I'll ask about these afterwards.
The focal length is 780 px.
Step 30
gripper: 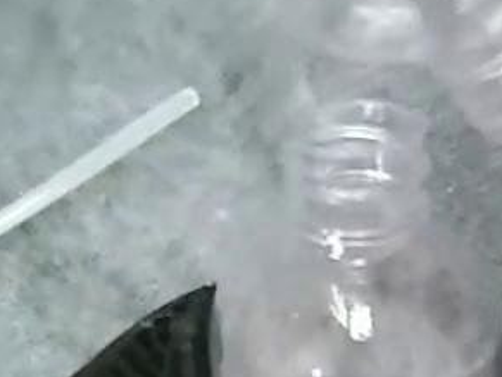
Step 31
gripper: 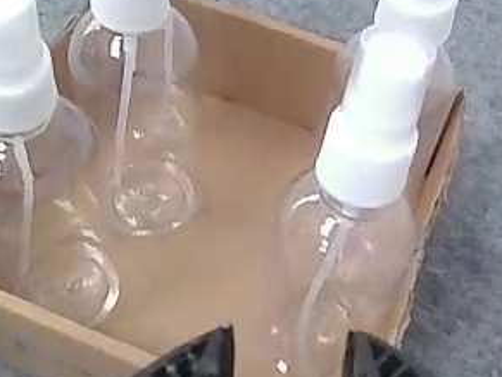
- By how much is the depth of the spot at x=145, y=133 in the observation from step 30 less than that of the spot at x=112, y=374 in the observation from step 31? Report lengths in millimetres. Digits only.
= 132
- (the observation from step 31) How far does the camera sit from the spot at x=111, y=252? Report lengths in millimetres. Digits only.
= 335
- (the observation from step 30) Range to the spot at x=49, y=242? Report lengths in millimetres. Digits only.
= 143
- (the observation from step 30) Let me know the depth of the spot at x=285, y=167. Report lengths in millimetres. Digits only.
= 125
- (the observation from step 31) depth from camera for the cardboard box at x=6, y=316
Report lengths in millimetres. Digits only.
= 263
